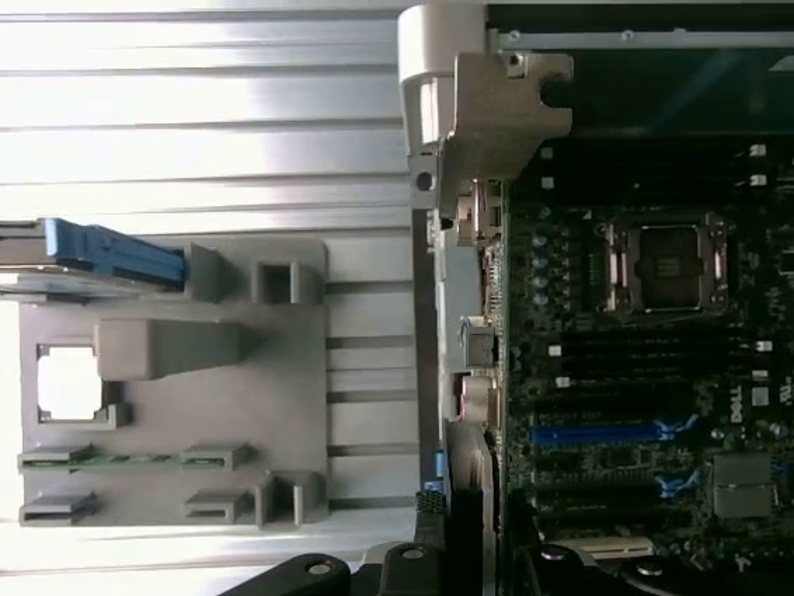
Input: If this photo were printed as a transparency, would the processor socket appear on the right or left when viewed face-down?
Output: Left.
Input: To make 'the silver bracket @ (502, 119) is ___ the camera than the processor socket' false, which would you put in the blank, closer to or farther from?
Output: Farther from.
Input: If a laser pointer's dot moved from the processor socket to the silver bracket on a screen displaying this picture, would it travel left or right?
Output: Left.
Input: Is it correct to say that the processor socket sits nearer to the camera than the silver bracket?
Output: No.
